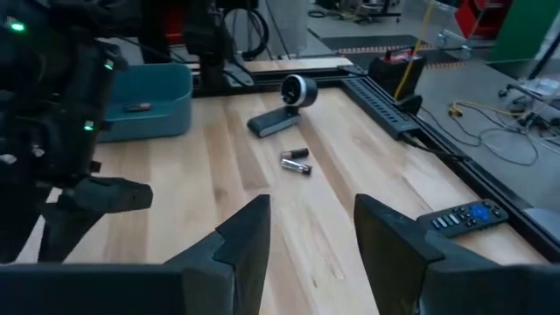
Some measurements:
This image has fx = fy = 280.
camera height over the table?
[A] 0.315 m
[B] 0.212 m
[A]
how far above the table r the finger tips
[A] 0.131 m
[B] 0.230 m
[B]
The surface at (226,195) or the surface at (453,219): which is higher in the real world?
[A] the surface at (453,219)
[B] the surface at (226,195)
[A]
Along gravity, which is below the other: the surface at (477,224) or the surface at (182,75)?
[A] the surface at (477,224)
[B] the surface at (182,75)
[A]
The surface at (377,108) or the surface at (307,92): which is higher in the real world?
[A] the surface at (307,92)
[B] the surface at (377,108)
[A]
